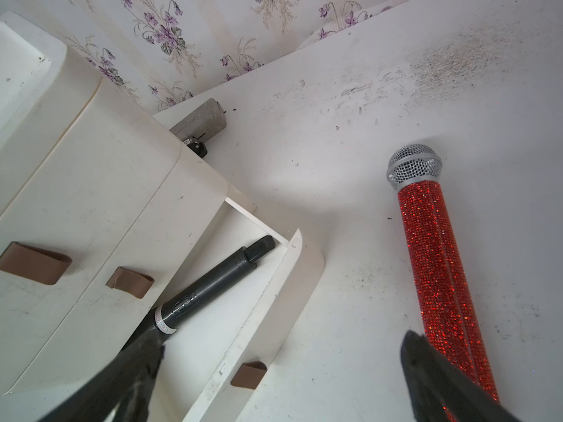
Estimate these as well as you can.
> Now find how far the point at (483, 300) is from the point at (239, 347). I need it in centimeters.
22.3
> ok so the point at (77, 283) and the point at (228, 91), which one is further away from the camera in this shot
point at (228, 91)
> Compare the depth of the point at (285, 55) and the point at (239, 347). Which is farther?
point at (285, 55)
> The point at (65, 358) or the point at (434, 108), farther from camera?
point at (434, 108)
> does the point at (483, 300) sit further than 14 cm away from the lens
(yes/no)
yes
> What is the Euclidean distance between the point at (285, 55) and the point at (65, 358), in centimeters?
55.0
